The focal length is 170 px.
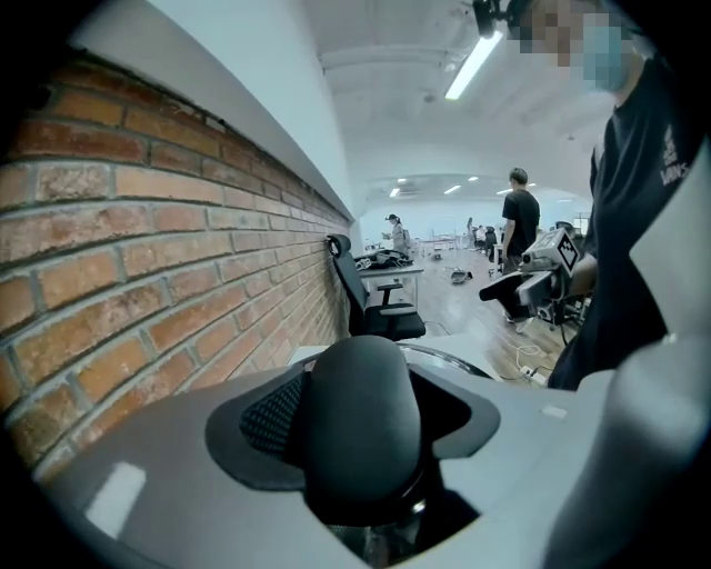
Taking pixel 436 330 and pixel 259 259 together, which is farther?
pixel 436 330

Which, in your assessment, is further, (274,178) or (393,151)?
(393,151)

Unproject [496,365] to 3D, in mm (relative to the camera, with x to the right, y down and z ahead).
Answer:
(1380, 805, 1260)

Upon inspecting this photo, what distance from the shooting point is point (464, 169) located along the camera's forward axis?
236.0 centimetres

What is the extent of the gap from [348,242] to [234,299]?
107.6 centimetres

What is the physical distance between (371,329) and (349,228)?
2190 millimetres

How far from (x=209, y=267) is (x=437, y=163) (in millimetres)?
3401

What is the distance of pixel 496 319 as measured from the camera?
75.97 inches

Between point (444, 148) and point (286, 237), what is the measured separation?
3.156 m

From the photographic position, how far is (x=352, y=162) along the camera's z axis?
247.3cm

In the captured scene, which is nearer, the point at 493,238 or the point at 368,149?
the point at 368,149

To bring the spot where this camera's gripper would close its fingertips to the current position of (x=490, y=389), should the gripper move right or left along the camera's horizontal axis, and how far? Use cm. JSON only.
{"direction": "right", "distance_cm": 5.6}

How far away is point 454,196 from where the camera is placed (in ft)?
14.262

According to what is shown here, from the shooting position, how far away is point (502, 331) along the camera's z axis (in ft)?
5.477

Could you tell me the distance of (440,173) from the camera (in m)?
2.487

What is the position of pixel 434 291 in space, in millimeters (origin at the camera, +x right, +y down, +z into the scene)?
(1561, 167, 3101)

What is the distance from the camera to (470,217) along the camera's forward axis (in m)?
4.499

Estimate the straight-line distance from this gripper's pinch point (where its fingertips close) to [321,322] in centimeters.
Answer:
83.5

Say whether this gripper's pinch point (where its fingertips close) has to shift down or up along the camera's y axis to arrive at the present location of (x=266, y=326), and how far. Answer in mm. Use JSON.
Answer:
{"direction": "down", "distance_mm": 68}

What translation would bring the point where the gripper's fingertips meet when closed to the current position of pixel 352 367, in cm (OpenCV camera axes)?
(-1.0, -0.1, -1.2)

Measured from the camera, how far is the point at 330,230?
4.623 feet

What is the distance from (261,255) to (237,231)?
0.356 ft

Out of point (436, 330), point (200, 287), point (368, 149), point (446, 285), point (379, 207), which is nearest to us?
point (200, 287)

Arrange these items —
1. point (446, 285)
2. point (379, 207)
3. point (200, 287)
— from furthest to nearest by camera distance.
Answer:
point (379, 207) > point (446, 285) > point (200, 287)

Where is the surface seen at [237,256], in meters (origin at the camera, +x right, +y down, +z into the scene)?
(-0.283, -0.065, 0.352)

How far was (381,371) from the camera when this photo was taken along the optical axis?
3.72 inches

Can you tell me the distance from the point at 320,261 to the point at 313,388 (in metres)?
0.971
